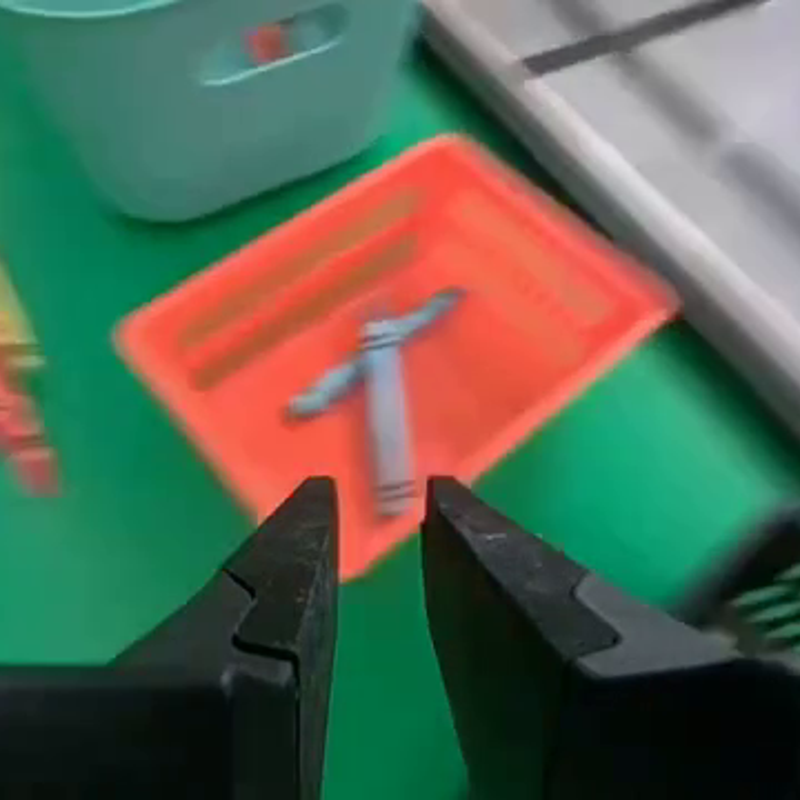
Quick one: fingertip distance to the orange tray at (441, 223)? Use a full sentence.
From the end effector fingertips to the orange tray at (441, 223) it is 0.219 meters.
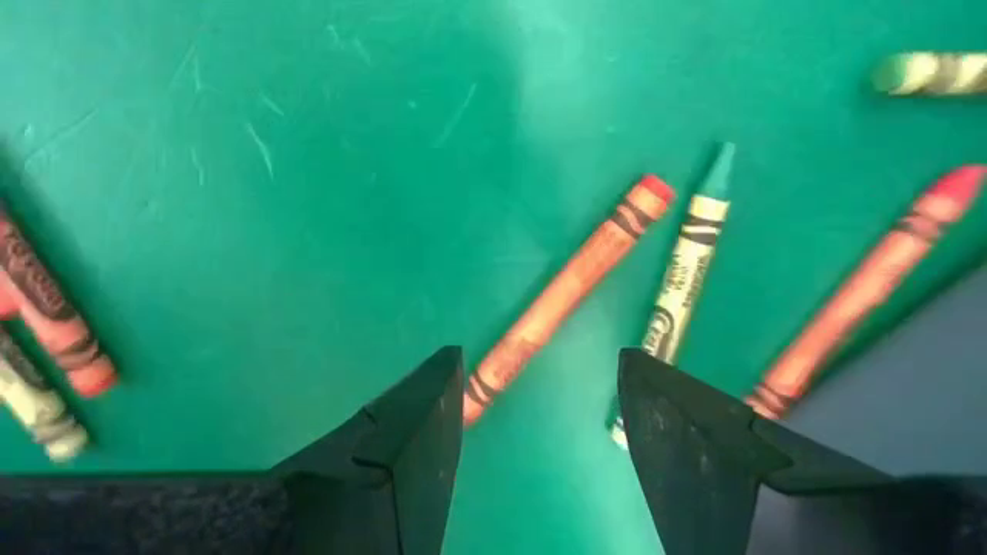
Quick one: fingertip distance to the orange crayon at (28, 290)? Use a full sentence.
From the end effector fingertips to the orange crayon at (28, 290) it is 0.120 meters.
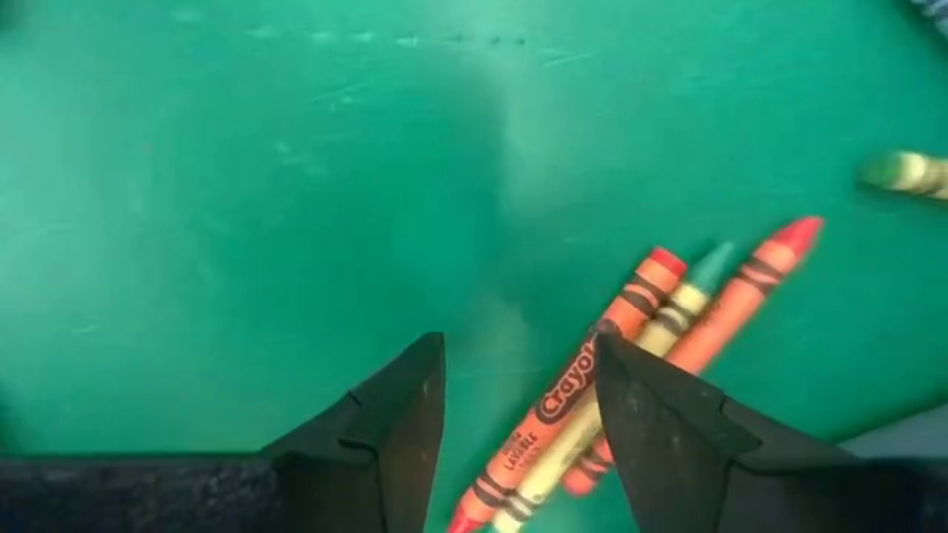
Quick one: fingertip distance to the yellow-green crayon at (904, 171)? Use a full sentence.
From the end effector fingertips to the yellow-green crayon at (904, 171) it is 0.097 meters.
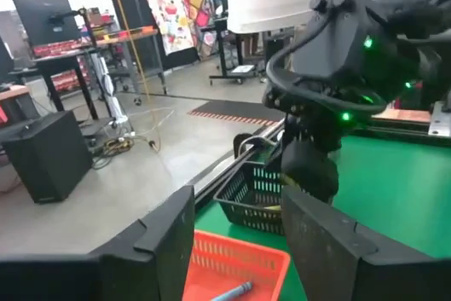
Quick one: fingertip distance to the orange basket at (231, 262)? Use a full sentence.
From the end effector fingertips to the orange basket at (231, 262) it is 0.244 meters.
